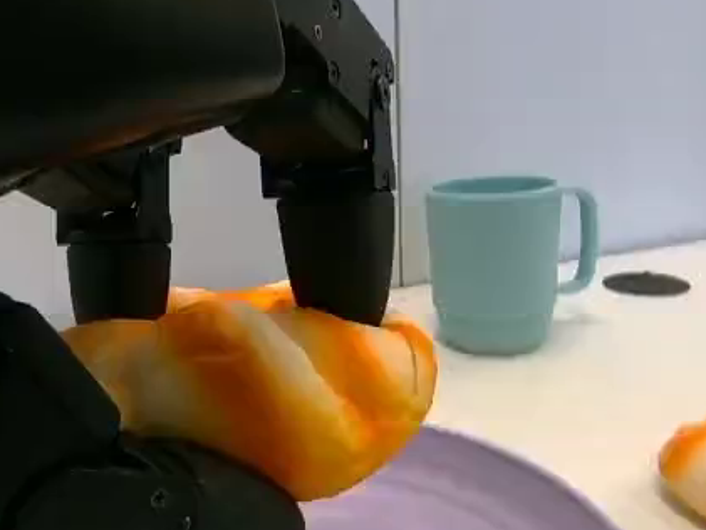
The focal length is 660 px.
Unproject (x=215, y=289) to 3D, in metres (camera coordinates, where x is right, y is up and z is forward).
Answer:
(-0.099, -0.018, 0.470)

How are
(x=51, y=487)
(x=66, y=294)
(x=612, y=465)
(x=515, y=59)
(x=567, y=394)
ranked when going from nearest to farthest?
1. (x=51, y=487)
2. (x=612, y=465)
3. (x=567, y=394)
4. (x=66, y=294)
5. (x=515, y=59)

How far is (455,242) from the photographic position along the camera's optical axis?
0.377 metres

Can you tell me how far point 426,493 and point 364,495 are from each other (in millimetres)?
24

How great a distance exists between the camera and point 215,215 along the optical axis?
45.6 centimetres

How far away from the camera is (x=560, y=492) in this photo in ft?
0.723

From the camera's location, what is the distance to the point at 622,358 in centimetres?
38.0

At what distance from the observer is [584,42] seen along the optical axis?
516 millimetres

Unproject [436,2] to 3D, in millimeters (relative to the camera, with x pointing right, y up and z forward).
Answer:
(58, 185, 468)

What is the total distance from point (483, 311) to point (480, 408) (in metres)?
0.070

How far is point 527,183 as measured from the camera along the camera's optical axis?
40.1 centimetres

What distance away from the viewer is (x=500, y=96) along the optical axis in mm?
506

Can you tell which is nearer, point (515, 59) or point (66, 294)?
point (66, 294)

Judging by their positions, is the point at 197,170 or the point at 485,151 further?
the point at 485,151

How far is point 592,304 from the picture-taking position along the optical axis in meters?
0.465

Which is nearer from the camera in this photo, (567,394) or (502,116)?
(567,394)

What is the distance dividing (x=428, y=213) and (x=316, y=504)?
0.637ft

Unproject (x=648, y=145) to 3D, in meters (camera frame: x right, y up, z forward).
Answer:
(0.241, 0.099, 0.564)

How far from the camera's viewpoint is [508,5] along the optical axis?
48.7 centimetres

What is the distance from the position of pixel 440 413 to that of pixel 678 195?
1.235 ft

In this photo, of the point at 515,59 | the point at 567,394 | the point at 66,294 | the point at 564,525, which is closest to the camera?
the point at 564,525

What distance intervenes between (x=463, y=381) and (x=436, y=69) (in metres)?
0.238

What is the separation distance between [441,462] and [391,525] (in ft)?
0.103
